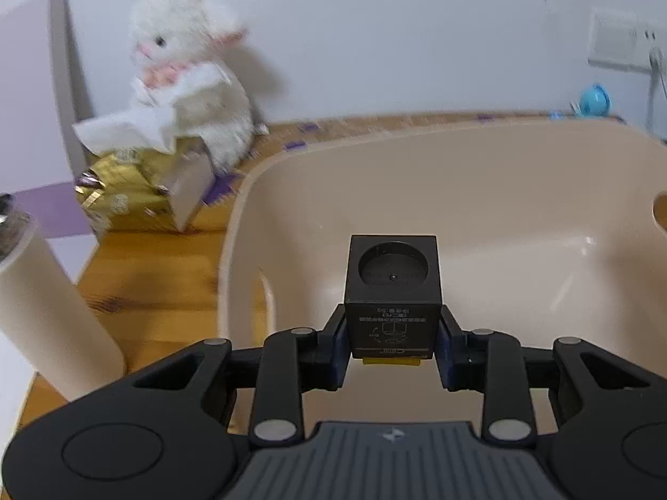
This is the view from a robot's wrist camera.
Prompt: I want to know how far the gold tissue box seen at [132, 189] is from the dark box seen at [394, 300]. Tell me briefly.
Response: About 35.7 cm apart.

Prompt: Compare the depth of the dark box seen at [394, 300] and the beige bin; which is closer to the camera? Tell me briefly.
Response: the dark box

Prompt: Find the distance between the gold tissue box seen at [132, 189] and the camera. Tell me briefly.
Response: Estimated at 35.0 cm.

